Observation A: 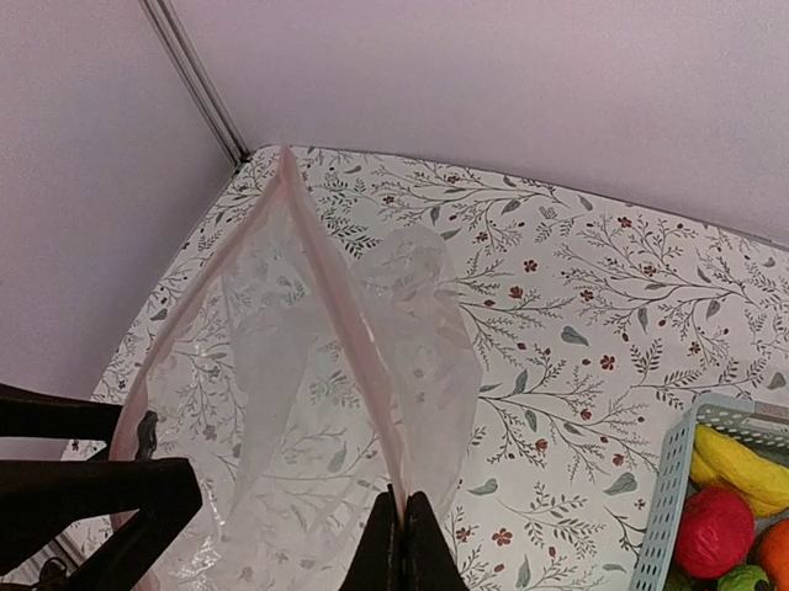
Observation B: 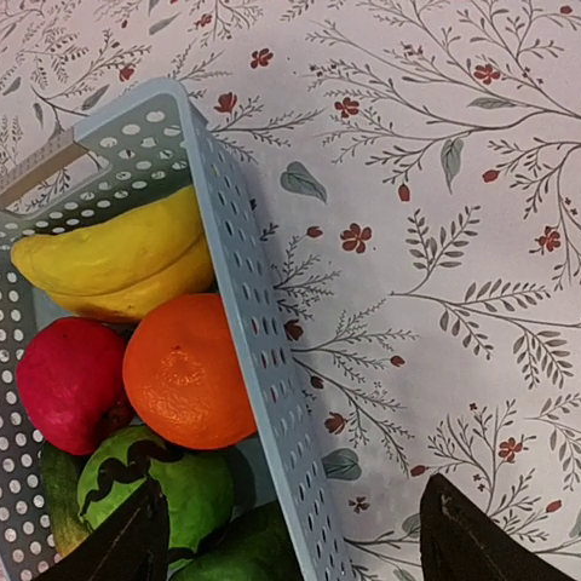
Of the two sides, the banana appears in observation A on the right.
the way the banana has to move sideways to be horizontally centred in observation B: right.
